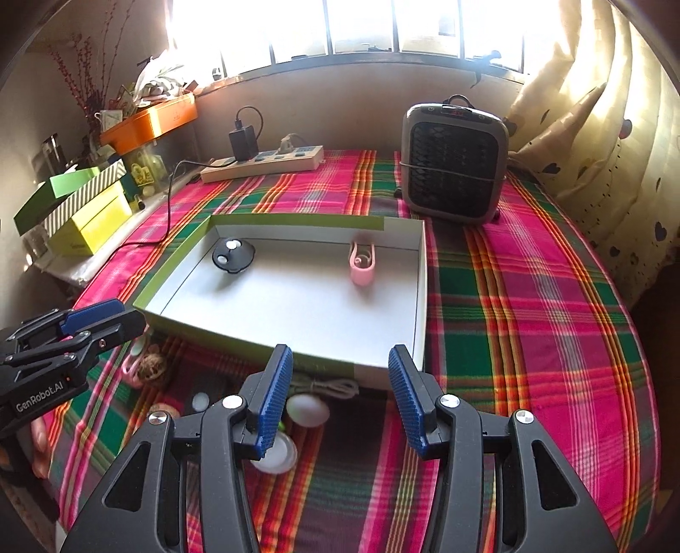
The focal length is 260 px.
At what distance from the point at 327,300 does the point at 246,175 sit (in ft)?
1.19

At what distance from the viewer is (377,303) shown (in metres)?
0.21

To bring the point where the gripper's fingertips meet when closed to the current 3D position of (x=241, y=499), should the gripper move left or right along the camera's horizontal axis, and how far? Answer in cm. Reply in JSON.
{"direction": "left", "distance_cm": 2.3}

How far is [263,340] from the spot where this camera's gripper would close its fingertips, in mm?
86

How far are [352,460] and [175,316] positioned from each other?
0.660 ft

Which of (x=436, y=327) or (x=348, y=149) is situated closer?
(x=436, y=327)

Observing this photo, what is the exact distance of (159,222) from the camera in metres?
0.37

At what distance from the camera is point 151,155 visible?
1.437ft

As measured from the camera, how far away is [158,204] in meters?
0.45

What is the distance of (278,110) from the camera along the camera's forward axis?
0.50 meters

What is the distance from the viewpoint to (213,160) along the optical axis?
0.61 metres

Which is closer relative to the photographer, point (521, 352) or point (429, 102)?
point (521, 352)

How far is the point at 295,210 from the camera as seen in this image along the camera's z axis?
0.33 metres

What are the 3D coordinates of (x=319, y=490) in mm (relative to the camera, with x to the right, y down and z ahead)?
(-11, 119, 117)

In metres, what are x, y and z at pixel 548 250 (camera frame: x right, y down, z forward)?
(0.254, -0.042, 0.238)

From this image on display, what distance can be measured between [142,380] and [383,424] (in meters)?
0.18

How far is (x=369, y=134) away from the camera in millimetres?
498

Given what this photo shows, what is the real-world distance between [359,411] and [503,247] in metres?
0.23

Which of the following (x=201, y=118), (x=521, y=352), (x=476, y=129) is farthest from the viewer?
(x=201, y=118)

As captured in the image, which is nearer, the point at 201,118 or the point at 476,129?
the point at 476,129

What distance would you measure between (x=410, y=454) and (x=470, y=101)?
0.58m

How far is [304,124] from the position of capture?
0.51m

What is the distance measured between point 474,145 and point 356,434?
0.27 metres

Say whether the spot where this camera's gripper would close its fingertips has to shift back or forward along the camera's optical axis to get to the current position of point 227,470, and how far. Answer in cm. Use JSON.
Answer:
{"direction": "back", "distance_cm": 8.1}

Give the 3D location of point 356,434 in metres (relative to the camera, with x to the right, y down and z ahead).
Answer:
(0.011, 0.091, 0.141)

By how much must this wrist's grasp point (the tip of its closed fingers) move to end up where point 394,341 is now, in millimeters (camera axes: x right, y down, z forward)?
(39, 4, 53)

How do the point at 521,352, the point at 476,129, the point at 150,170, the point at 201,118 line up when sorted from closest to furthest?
the point at 521,352, the point at 476,129, the point at 150,170, the point at 201,118
